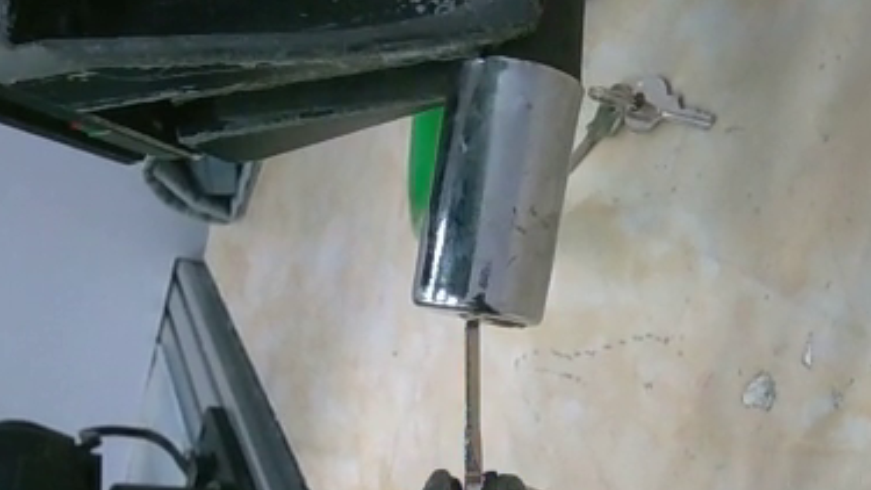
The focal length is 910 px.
Prompt: The cylinder near (x=491, y=231), length end to end? Use millimetres. Leave out the unit.
Response: 40

Prompt: Looking at the picture, what's the actual width of the cylinder near (x=491, y=231)? Use millimetres. Leave out the unit.
Response: 20

Prompt: If you stretched a string from the cylinder near (x=491, y=231) straight to the silver key near (x=660, y=103), how long would it be? Use millimetres. Leave out the unit.
Response: 110

Prompt: In this picture, how far from the camera is the cylinder near (x=491, y=231)? Use millimetres. Leave out the unit.
Response: 139

Prompt: Camera-to-silver key near (x=660, y=103) range? Use millimetres. Leave out the unit.
Response: 230

